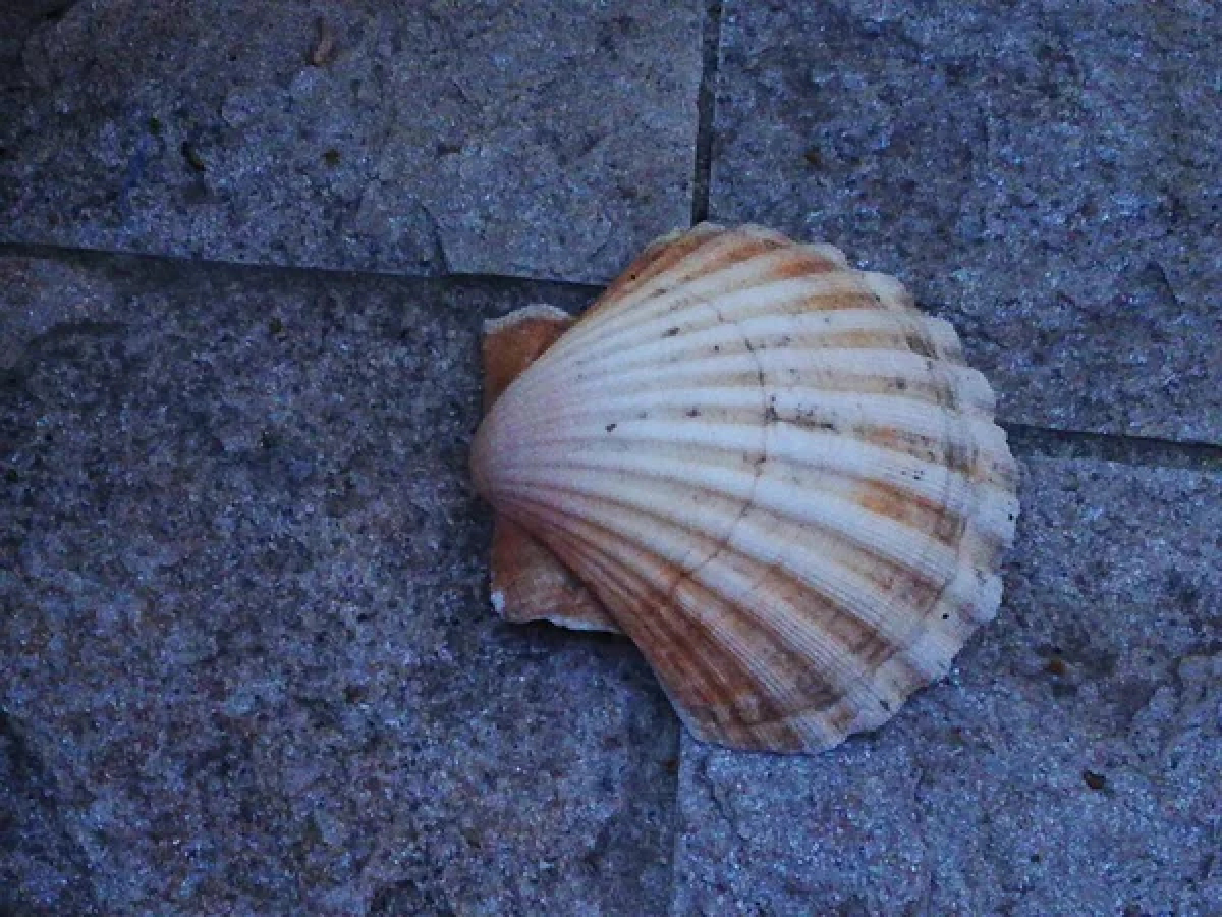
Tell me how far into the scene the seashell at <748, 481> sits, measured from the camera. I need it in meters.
0.454 m
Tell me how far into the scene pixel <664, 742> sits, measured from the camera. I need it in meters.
0.481 m
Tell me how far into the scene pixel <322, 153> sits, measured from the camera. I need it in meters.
0.503 m
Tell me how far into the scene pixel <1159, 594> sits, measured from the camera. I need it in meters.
0.485 m
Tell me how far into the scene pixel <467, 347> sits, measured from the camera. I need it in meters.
0.496 m
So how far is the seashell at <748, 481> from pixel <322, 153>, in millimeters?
127 mm
